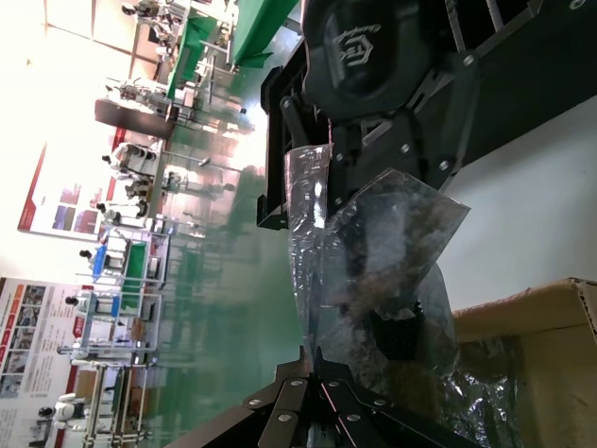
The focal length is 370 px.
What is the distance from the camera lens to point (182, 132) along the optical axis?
7057mm

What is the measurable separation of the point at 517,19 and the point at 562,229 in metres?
0.208

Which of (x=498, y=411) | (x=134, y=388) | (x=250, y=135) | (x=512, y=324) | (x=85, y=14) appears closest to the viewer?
(x=512, y=324)

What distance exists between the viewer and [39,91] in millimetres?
6778

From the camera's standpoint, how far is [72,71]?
275.20 inches

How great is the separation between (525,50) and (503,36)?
0.093 feet

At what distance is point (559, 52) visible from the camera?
0.319 meters

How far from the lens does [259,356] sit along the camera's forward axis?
2.820 m

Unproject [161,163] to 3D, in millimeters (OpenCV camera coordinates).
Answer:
(-1707, -745, 4583)

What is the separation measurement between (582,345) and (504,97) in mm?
246

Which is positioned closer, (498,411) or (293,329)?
(498,411)

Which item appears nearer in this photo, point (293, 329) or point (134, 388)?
point (293, 329)

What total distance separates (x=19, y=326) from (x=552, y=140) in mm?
7737

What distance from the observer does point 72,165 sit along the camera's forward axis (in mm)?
6936

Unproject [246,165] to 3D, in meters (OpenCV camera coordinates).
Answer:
(-0.553, -0.613, 3.914)

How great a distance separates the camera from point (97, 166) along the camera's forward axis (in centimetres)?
710.8

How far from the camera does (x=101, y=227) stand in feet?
22.296

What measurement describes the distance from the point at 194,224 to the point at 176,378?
2118 millimetres

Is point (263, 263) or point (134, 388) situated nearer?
point (263, 263)

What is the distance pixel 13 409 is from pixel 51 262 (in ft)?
7.778

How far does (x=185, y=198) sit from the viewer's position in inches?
245.91

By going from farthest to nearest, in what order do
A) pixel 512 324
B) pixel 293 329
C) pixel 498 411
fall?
1. pixel 293 329
2. pixel 498 411
3. pixel 512 324

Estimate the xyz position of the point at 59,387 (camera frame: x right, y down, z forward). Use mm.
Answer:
(-4002, 2725, 6114)
